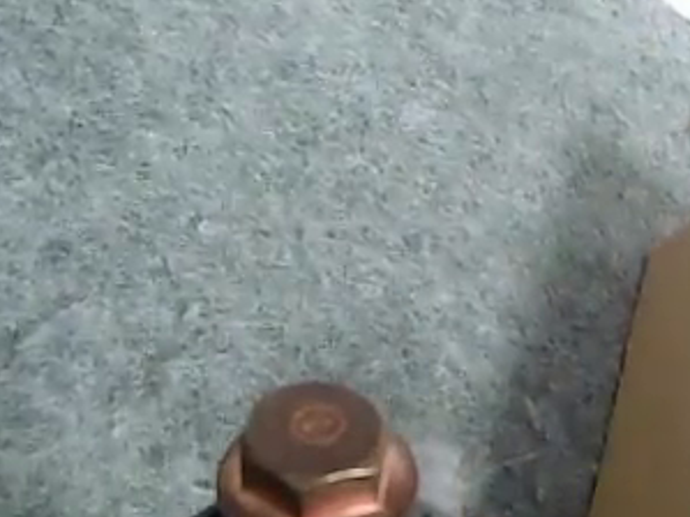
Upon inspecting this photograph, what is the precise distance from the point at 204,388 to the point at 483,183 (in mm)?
110

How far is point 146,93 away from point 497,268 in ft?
0.336

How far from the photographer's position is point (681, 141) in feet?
1.146

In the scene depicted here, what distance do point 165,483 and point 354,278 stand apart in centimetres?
7.4

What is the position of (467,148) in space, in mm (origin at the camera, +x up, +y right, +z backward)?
(31, 34, -296)

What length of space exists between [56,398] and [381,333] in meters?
0.082

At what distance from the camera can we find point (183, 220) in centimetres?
23.9

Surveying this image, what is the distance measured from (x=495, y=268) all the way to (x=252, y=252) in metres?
0.073

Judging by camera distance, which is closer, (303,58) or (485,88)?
(303,58)

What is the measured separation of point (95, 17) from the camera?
25.2 centimetres

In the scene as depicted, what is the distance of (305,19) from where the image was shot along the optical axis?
0.287 metres

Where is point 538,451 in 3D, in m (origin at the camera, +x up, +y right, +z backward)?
(-0.049, 0.049, -0.261)

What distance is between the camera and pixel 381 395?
24.5 centimetres

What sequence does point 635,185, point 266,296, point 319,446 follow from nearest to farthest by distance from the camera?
point 319,446 → point 266,296 → point 635,185

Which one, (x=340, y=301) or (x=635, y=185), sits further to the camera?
(x=635, y=185)

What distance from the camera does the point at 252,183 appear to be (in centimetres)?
25.4

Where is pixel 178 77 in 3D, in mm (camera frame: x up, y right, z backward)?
(43, -40, -257)

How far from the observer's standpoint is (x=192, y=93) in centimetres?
25.6

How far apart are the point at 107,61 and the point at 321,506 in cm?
17.1

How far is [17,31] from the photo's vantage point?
0.240 meters

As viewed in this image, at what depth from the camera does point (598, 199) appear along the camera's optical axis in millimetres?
316

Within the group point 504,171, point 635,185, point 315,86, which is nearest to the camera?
point 315,86

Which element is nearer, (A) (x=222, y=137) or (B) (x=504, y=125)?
(A) (x=222, y=137)
